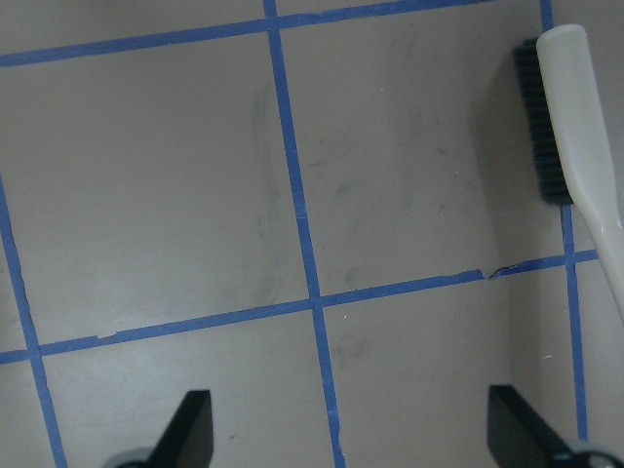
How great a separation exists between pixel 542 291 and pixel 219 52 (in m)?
0.353

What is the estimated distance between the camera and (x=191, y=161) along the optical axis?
1.233ft

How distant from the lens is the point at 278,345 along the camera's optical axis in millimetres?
401

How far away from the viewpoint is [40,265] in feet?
1.234

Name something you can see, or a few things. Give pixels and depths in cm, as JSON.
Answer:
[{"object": "brush", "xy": [570, 127], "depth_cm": 34.7}]

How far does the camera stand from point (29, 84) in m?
0.358

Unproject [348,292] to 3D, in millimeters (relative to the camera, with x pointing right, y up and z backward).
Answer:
(31, -51, -401)

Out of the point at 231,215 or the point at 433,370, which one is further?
the point at 433,370

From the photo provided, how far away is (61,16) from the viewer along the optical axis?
1.160 ft

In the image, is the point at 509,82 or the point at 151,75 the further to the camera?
the point at 509,82

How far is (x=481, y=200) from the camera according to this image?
1.313 ft

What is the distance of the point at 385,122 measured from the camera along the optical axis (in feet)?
1.264

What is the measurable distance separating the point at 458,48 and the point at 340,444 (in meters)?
0.366

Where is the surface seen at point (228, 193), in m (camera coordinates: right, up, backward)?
(-0.071, 0.035, -0.382)

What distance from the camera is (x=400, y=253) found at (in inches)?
15.76

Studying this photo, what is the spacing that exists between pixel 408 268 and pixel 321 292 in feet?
0.262

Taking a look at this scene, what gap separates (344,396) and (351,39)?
31.1 centimetres
